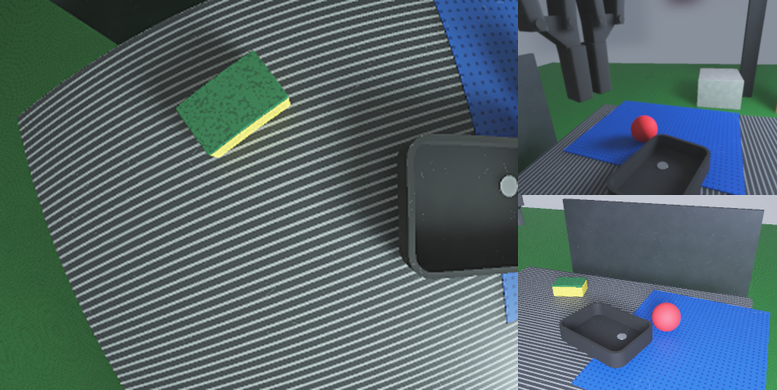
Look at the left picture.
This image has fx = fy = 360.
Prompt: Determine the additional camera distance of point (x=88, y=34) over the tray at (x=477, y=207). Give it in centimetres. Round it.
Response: Estimated 88cm.

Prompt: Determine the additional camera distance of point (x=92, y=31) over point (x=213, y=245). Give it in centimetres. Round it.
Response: Estimated 83cm.

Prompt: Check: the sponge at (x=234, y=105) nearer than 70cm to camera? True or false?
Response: True.

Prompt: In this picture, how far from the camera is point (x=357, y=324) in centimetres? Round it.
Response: It's 34cm away.

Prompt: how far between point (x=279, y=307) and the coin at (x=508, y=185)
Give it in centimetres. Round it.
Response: About 27cm.

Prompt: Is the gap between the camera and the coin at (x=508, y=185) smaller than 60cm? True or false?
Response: True.

